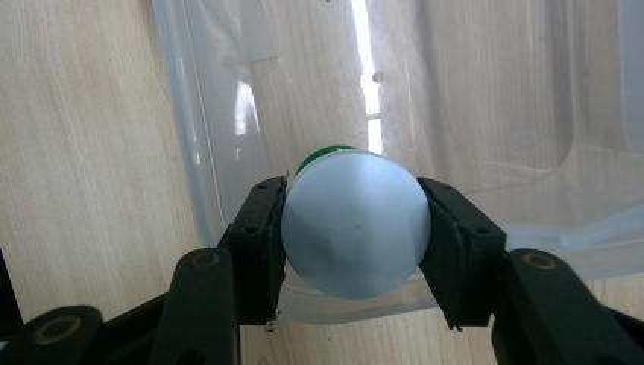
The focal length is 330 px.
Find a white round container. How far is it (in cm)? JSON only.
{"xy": [356, 231], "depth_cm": 8.7}
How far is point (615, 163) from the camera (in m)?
0.19
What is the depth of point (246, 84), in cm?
17.9
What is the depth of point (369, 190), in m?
0.09
